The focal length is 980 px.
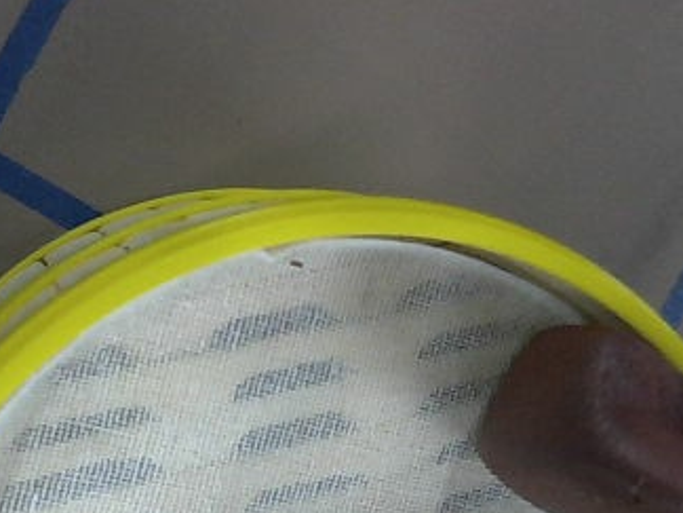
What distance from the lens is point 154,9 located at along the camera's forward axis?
0.305 m

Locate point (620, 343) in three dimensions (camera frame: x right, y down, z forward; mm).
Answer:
(62, 20, 223)

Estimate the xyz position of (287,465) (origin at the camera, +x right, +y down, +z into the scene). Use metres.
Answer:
(-0.013, 0.052, 0.238)

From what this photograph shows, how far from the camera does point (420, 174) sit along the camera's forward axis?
338 mm

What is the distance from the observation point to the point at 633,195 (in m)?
0.365

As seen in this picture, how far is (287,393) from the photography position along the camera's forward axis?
0.776 feet

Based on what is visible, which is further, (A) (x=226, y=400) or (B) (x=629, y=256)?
(B) (x=629, y=256)

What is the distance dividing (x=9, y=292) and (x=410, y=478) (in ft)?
0.394

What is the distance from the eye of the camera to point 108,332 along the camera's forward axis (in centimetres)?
21.9

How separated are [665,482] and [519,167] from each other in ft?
0.523

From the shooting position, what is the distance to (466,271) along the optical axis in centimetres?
24.5

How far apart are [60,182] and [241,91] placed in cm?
6.4

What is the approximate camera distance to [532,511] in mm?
261

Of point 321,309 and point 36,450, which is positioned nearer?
point 36,450

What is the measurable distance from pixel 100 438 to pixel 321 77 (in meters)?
0.152

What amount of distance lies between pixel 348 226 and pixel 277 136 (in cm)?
12.2

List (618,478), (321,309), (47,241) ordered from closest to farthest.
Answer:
1. (618,478)
2. (321,309)
3. (47,241)

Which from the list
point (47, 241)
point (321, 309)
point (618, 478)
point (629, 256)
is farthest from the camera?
point (629, 256)

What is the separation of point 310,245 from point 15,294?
0.260 ft

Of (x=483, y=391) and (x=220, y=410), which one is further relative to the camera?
(x=483, y=391)

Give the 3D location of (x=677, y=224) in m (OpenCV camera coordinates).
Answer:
(0.122, -0.011, 0.372)

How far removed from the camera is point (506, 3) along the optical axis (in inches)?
13.51

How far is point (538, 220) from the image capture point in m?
0.354
